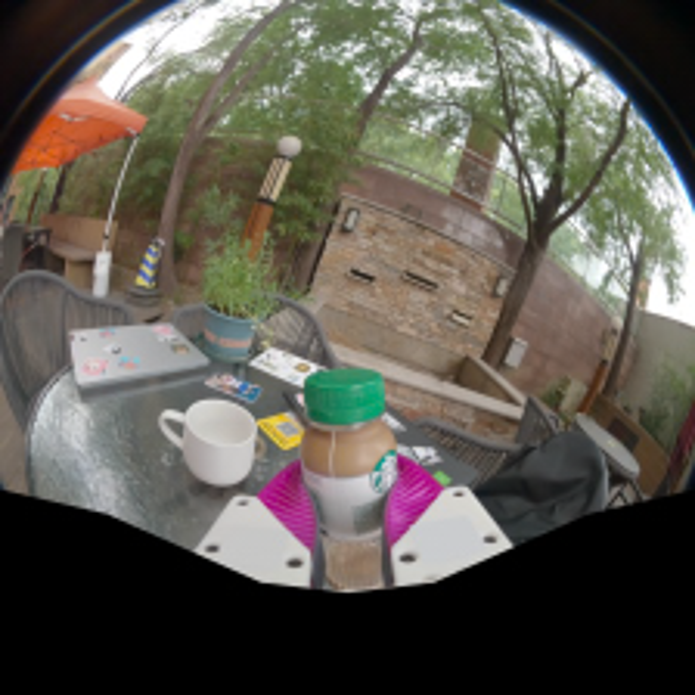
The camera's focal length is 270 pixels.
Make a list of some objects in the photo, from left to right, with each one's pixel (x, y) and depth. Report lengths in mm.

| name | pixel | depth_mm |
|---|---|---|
| white mug | [218, 445] | 247 |
| potted green plant | [237, 290] | 550 |
| blue sticker | [249, 392] | 512 |
| lamp post | [255, 228] | 2243 |
| white paper | [274, 361] | 688 |
| yellow card | [283, 429] | 450 |
| gray wicker chair | [296, 330] | 1230 |
| gray wicker chair | [488, 457] | 698 |
| gray wicker chair | [538, 423] | 1023 |

